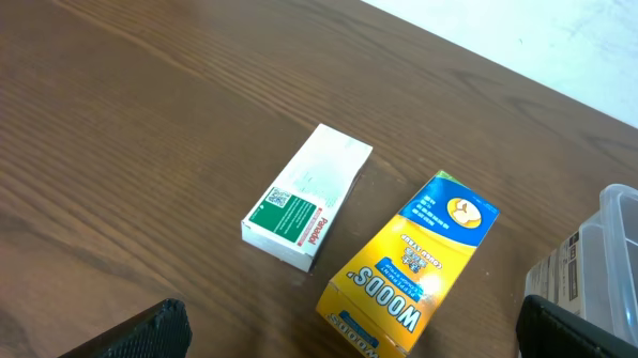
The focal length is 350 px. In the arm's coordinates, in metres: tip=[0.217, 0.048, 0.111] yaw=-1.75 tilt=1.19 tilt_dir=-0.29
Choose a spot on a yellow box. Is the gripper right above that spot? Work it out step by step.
Yellow box: pixel (386, 292)
Going straight down, the gripper lands: below the image
Offset right in the image ≈ 0.049 m
Offset up in the image ≈ 0.051 m
Image right, in the arm's axes = (cos(yaw), sin(yaw)) = (cos(-1.75), sin(-1.75)) = (-0.178, -0.984)
Image up, in the arm's axes = (-sin(yaw), cos(yaw)) = (0.984, -0.178)
Move = offset right · image right + offset up · image up = 0.049 · (-0.178, -0.984) + 0.051 · (0.984, -0.178) = (0.041, -0.057) m
Target = tip + move = (0.217, 0.048) + (0.041, -0.057) = (0.258, -0.009) m
Distance to move = √(0.041² + (-0.057)²) = 0.070 m
Lined up (within 0.02 m)? 0.070 ≥ 0.02, so no
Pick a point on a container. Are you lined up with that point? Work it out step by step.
Container: pixel (624, 250)
Going straight down, the gripper lands: below the image
Offset right in the image ≈ 0.164 m
Offset up in the image ≈ 0.062 m
Image right, in the arm's axes = (cos(yaw), sin(yaw)) = (cos(-1.75), sin(-1.75)) = (-0.178, -0.984)
Image up, in the arm's axes = (-sin(yaw), cos(yaw)) = (0.984, -0.178)
Move = offset right · image right + offset up · image up = 0.164 · (-0.178, -0.984) + 0.062 · (0.984, -0.178) = (0.032, -0.172) m
Target = tip + move = (0.217, 0.048) + (0.032, -0.172) = (0.249, -0.124) m
Distance to move = √(0.032² + (-0.172)²) = 0.175 m
Lined up (within 0.02 m)? 0.175 ≥ 0.02, so no
